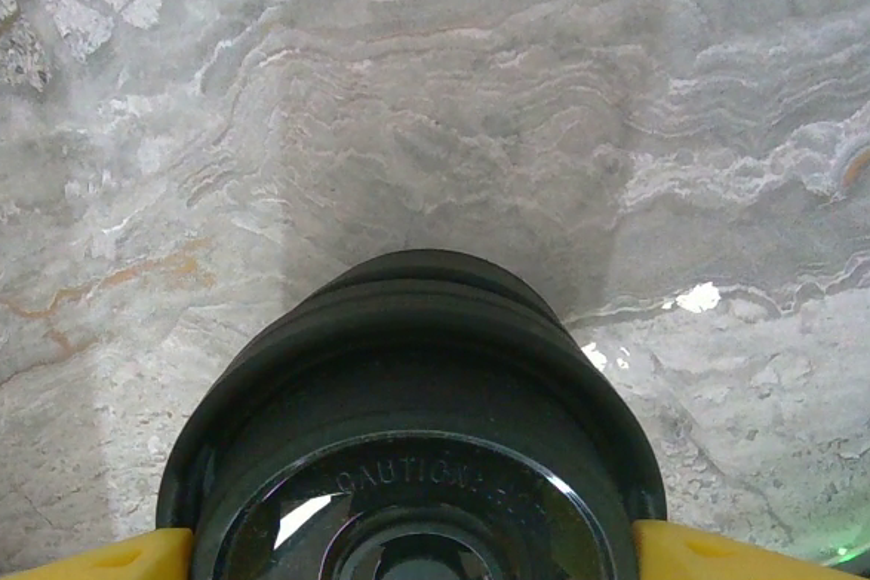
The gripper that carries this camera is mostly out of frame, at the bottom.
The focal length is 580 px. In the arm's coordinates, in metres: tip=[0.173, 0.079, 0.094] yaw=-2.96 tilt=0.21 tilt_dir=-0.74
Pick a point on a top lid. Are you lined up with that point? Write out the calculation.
Top lid: at (405, 543)
Going straight down, the gripper lands at: (413, 555)
Error right in the picture: about 0.001 m
Error up in the picture: about 0.009 m
Picture right, in the arm's axes = (cos(yaw), sin(yaw)) = (cos(-2.96), sin(-2.96)) = (-0.984, -0.181)
Picture up, in the arm's axes = (-sin(yaw), cos(yaw)) = (0.181, -0.984)
Move = error right * picture right + error up * picture up = 0.001 * (-0.984, -0.181) + 0.009 * (0.181, -0.984) = (0.001, -0.009) m
Goal = tip + move = (0.173, 0.079) + (0.001, -0.009) = (0.174, 0.070) m
Distance to move = sqrt(0.001^2 + (-0.009)^2) = 0.009 m
Lined up (within 0.02 m)? 0.009 < 0.02, so yes
